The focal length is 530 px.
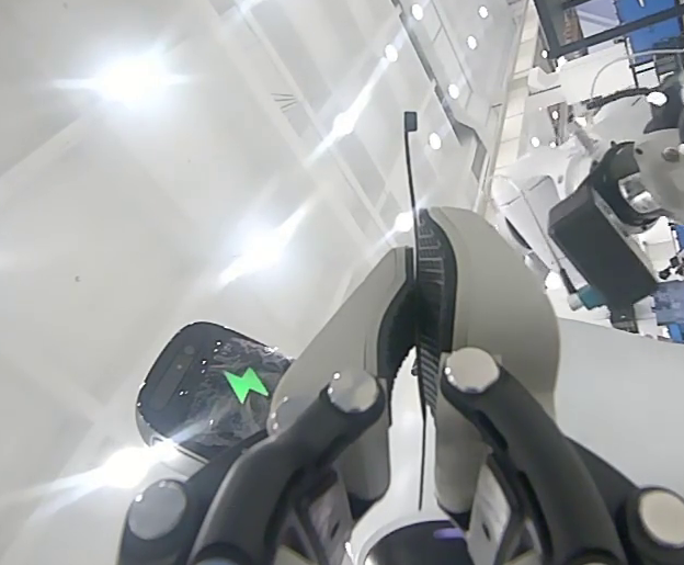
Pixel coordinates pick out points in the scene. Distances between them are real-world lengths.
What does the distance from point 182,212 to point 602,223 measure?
363.2cm

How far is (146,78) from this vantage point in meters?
3.543

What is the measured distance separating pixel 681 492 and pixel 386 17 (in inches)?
233.29

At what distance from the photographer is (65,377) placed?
123.11 inches

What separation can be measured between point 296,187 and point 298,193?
0.057 meters

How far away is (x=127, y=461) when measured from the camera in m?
3.356

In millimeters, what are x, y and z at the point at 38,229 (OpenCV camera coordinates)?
(-1668, -299, 3067)

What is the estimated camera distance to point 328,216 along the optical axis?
4.619 metres

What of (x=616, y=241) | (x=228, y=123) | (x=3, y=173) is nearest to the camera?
(x=616, y=241)

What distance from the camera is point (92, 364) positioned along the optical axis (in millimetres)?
3235

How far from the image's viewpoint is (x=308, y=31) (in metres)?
4.617

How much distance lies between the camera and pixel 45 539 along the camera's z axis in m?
3.010

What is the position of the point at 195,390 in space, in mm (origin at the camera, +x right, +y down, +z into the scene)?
(-155, 119, 615)

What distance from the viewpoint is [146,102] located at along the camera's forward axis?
11.584 feet

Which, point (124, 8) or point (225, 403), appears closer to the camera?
point (225, 403)

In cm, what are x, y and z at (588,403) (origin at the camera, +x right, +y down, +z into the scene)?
(22.5, 10.8, 45.4)

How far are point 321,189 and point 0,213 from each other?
2.413 meters

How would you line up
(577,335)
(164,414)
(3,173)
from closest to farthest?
(577,335) < (164,414) < (3,173)

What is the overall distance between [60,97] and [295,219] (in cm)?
187.3

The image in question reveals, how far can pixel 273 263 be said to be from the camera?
164.95 inches

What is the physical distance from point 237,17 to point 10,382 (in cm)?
299.7

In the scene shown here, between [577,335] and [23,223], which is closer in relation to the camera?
[577,335]

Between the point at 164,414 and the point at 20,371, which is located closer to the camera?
the point at 164,414
